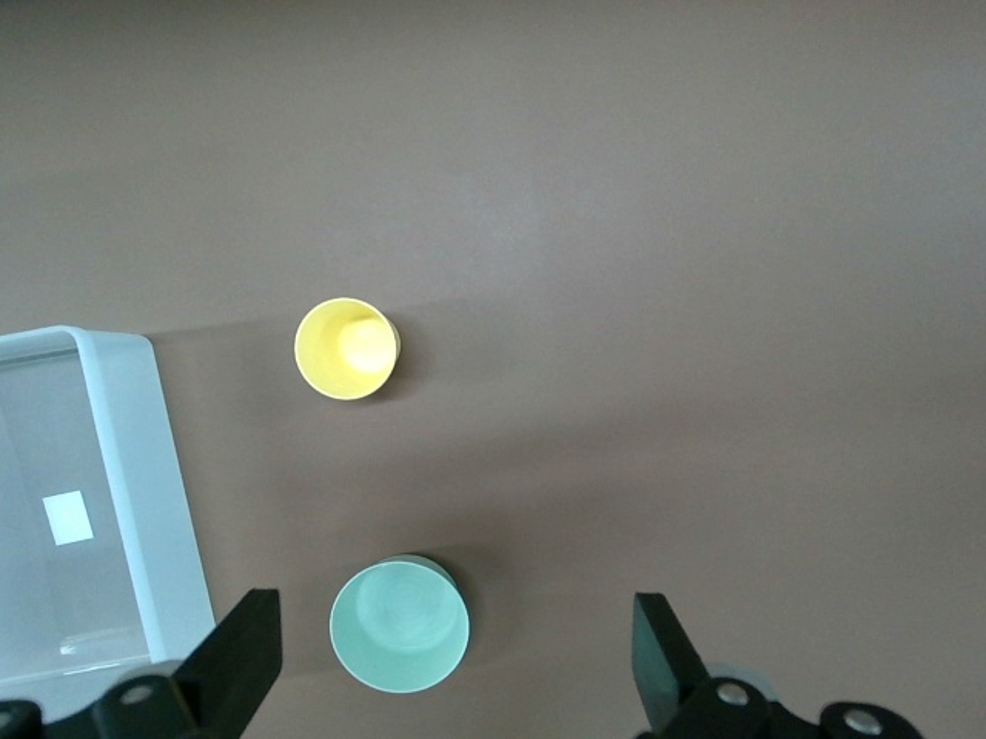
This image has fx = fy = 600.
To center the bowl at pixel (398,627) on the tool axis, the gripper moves 83 millimetres left and 204 millimetres down.
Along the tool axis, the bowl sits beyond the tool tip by 371 millimetres.
